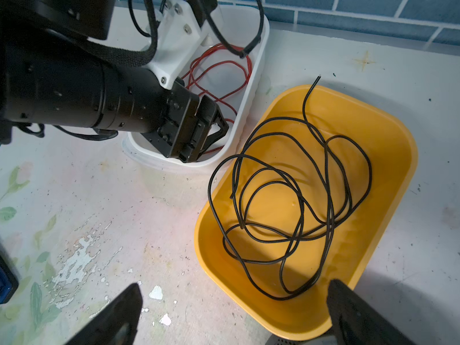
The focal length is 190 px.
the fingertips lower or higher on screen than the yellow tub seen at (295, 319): Higher.
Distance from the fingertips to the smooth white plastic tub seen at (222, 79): 334 mm.
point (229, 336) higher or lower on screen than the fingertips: Lower.
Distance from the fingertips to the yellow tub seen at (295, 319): 154 mm.
